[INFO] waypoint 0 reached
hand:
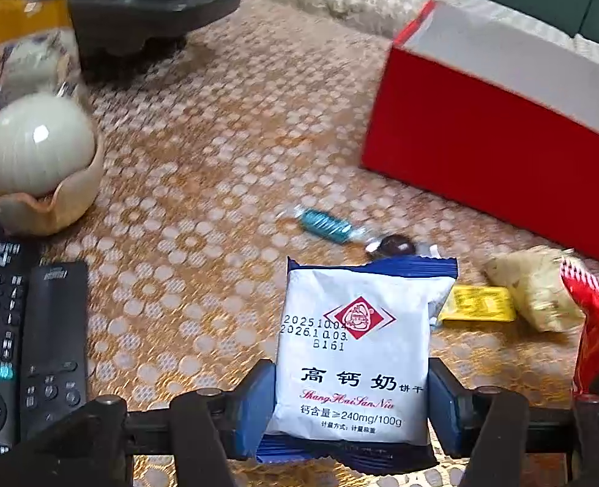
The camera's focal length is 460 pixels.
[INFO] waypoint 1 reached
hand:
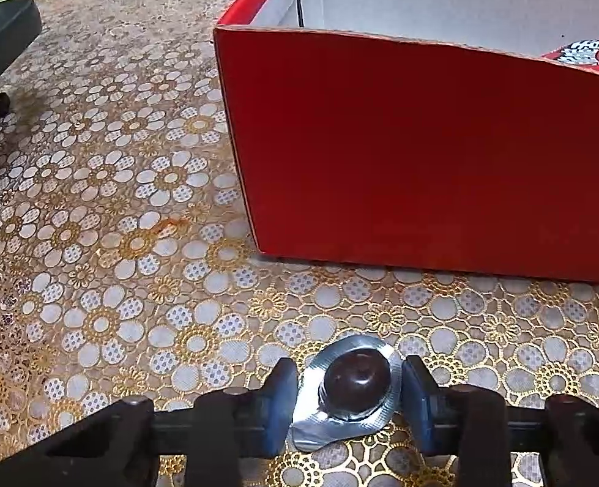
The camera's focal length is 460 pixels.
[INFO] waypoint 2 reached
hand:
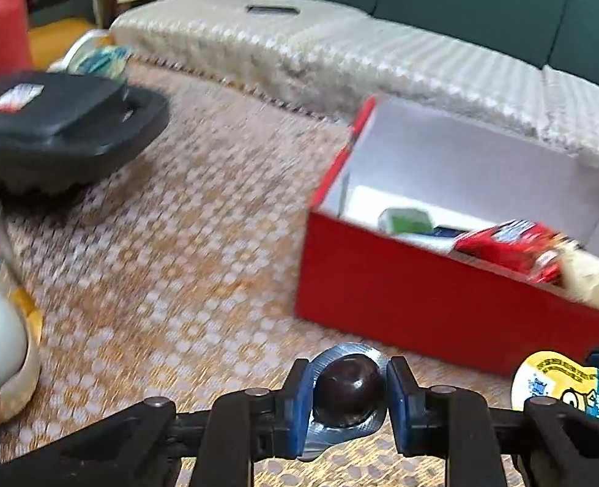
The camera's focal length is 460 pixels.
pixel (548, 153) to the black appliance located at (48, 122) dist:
47.9 cm
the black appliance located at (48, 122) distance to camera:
36.3 cm
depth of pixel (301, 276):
32.2 cm
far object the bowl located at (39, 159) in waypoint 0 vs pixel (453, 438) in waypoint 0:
The bowl located at (39, 159) in waypoint 0
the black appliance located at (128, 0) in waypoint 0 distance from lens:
35.8 cm
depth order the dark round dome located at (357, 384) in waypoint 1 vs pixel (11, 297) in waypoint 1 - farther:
Pixel (11, 297) in waypoint 1
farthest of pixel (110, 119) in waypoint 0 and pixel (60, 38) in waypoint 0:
Pixel (110, 119) in waypoint 0
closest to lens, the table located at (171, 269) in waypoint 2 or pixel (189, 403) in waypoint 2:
Pixel (189, 403) in waypoint 2
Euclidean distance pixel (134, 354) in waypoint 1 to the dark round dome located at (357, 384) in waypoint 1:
9.5 cm
